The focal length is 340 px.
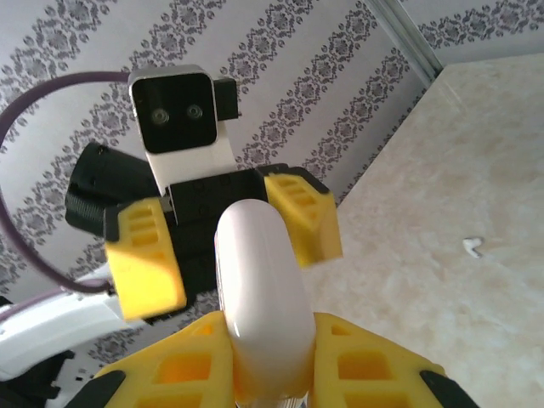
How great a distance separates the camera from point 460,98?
25.77 inches

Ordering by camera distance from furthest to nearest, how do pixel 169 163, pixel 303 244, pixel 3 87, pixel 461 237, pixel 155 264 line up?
pixel 3 87, pixel 461 237, pixel 169 163, pixel 303 244, pixel 155 264

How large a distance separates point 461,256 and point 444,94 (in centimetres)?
39.2

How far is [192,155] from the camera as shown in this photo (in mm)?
199

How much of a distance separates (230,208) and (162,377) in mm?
48

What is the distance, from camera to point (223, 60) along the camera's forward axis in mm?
656

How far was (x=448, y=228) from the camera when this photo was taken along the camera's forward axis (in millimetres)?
512

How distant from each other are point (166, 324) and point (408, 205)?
0.58 metres

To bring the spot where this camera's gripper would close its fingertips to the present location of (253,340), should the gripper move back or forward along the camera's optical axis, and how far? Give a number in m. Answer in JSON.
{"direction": "back", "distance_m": 0.021}

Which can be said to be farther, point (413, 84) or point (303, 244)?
point (413, 84)

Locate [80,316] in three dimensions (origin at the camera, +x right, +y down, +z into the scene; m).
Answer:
(-0.186, 0.106, 0.321)

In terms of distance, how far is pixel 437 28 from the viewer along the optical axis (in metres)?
0.70

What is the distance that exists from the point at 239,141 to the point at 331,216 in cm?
58.2

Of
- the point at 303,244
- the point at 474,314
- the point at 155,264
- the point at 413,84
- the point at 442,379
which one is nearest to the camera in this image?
the point at 442,379

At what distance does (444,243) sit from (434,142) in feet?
0.76

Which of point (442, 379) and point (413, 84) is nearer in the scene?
point (442, 379)

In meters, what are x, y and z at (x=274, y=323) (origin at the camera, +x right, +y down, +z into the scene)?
(0.001, 0.026, 0.074)

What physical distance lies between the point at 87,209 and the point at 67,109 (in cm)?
45.6

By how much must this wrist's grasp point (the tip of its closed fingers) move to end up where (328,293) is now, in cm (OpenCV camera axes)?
(10.5, 12.6, 53.4)

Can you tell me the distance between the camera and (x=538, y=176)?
451 mm

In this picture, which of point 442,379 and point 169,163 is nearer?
point 442,379

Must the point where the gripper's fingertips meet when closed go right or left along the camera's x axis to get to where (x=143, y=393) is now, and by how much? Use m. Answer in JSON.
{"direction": "left", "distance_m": 0.023}

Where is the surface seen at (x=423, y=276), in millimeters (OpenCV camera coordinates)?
(227, 103, 497)

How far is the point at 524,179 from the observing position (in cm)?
46.3

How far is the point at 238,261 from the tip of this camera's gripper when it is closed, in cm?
2.5

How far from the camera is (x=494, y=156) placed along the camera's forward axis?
521 mm

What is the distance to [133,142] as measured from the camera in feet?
2.11
